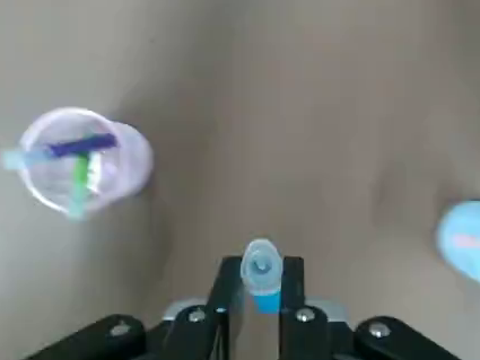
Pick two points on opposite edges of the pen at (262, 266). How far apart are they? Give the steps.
Real span ≈ 2.5 cm
Endpoints: (262, 238), (262, 312)
Span in the image = 312 - 238 = 74 px
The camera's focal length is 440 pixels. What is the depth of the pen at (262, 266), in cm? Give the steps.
Depth = focal length * real span / span in the image = 440 * 2.5 / 74 = 14.9 cm
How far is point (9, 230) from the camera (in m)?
0.461
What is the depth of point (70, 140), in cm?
41.4
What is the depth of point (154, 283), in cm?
46.8
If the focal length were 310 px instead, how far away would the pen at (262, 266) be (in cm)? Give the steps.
Depth = focal length * real span / span in the image = 310 * 2.5 / 74 = 10.5 cm
